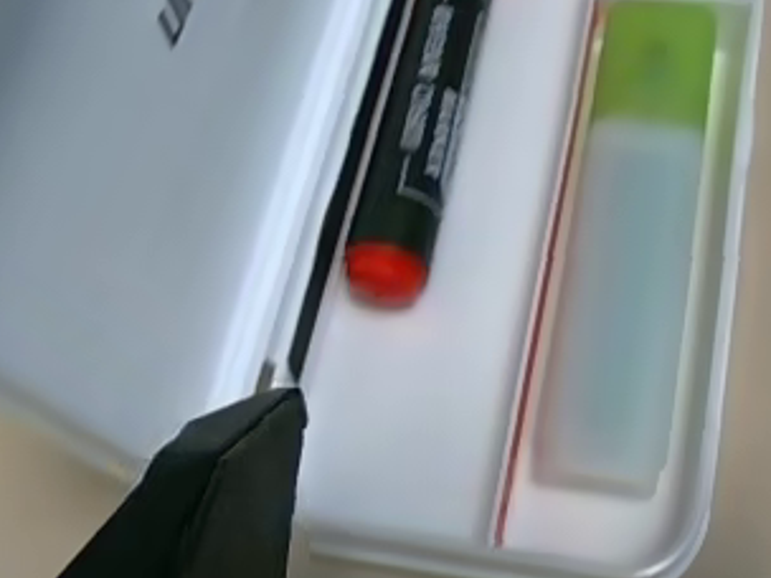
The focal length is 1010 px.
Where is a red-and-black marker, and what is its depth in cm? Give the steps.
Location: (386, 257)
Opposite edges: (397, 72), (466, 88)
Span in pixels = sqrt((466 - 397)^2 + (88 - 72)^2) = 71 px
True span: about 1.5 cm
Depth = focal length * true span / span in pixels = 1010 * 1.5 / 71 = 21.3 cm
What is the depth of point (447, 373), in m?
0.203
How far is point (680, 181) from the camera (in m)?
0.210
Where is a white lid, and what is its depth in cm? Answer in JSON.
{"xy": [74, 201], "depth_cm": 15.4}
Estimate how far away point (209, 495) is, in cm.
9.6
